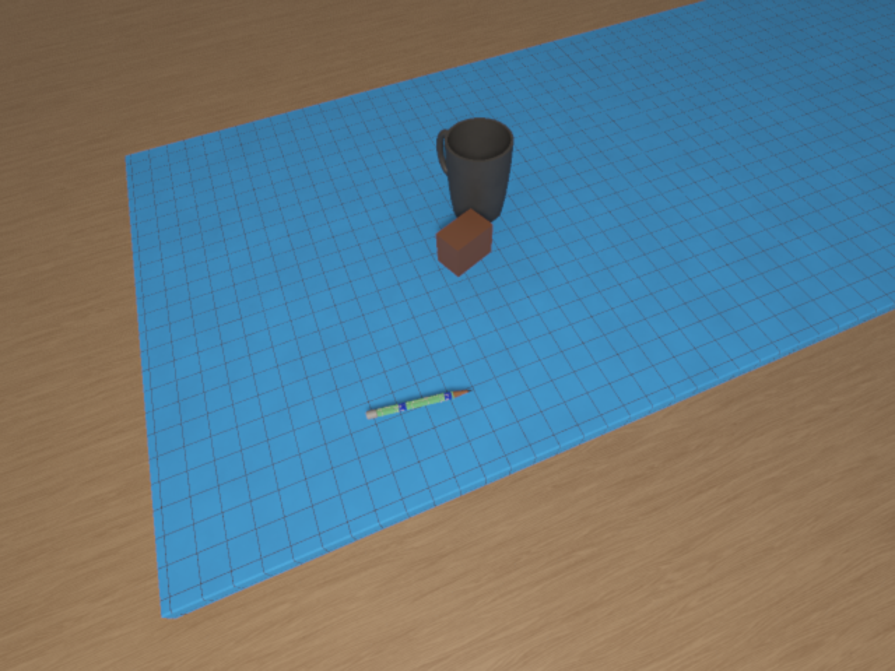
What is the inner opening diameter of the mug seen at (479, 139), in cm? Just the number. 7.9
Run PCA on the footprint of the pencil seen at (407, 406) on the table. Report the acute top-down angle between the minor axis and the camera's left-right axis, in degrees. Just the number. 80
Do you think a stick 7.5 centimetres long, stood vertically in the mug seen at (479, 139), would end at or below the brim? Yes.
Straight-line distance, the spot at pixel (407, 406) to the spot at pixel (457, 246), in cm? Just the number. 20.4
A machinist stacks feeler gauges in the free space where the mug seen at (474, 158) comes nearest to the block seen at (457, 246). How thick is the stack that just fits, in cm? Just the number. 1.6
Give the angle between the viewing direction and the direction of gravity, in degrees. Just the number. 31
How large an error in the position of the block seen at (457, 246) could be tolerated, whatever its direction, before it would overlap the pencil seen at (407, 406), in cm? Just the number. 16.4
